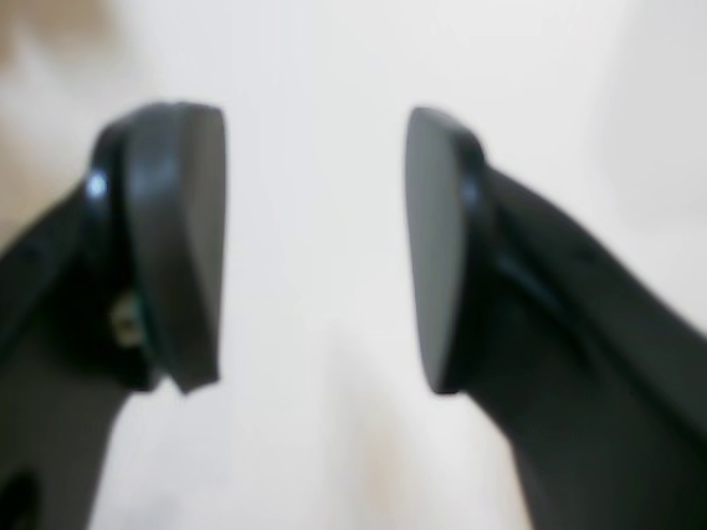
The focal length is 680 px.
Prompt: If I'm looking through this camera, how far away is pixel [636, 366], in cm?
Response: 6.6

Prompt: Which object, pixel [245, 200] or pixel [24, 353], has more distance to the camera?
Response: pixel [245, 200]

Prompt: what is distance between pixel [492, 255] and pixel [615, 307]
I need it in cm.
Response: 1.6

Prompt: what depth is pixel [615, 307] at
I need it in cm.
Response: 7.3

